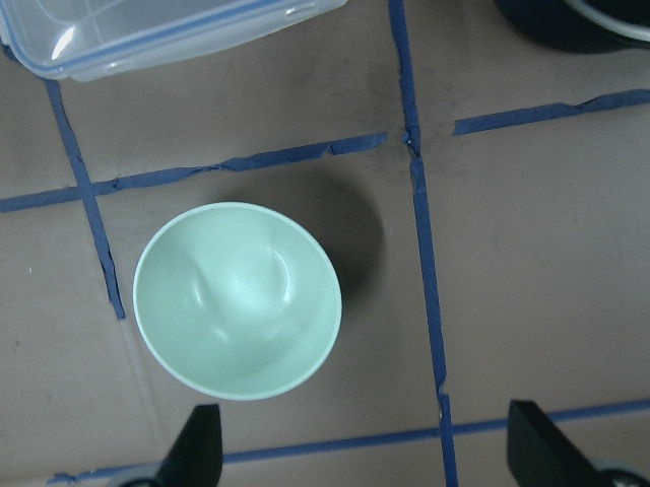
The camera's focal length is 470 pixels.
How much distance lies between point (73, 387) and point (509, 460), point to point? Report lengths in centimeters. Number only.
36.1
How distant is point (170, 299) from point (586, 219)? Report lengths in centimeters. Number only.
30.1
Tell me how far into the scene point (73, 387) sits, measured from the camera. Report lengths in centimeters. Number only.
38.3
Along the viewing direction, how far away is point (98, 416)? Report lengths in centimeters. Number only.
39.0
Assess if point (172, 279) is at a larger distance from the camera than point (509, 460).
yes
